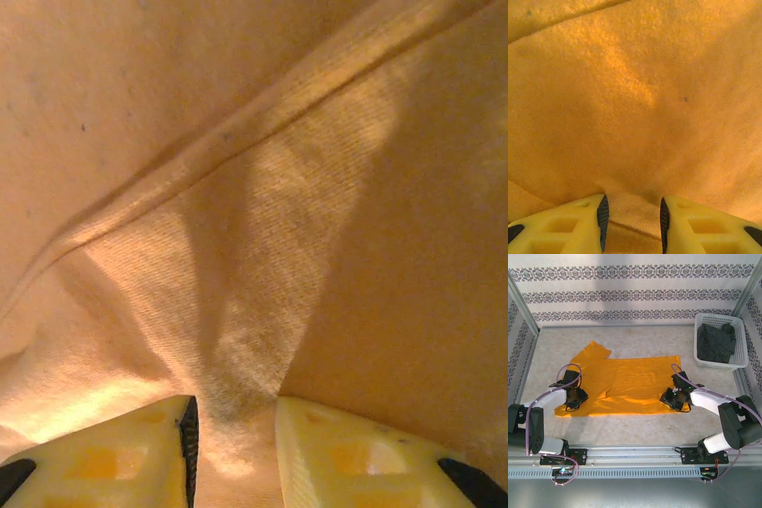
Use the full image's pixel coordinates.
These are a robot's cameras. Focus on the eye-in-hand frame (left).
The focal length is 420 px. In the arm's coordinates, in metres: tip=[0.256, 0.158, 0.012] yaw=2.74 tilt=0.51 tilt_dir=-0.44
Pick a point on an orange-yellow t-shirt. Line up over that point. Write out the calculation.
Orange-yellow t-shirt: at (213, 159)
Going straight down, the gripper lands at: (239, 413)
Offset right in the picture ≈ -0.006 m
Offset up in the picture ≈ 0.056 m
Picture right, in the arm's axes = (cos(yaw), sin(yaw)) = (cos(2.74), sin(2.74)) = (-0.920, 0.391)
Picture up, in the arm's axes = (-sin(yaw), cos(yaw)) = (-0.391, -0.920)
Move = offset right × picture right + offset up × picture up = -0.006 × (-0.920, 0.391) + 0.056 × (-0.391, -0.920) = (-0.016, -0.054) m
Target = tip + move = (0.256, 0.158) + (-0.016, -0.054) = (0.240, 0.104) m
Distance to move = √((-0.016)² + (-0.054)²) = 0.056 m
Lined up already (within 0.02 m)? 0.056 ≥ 0.02, so no
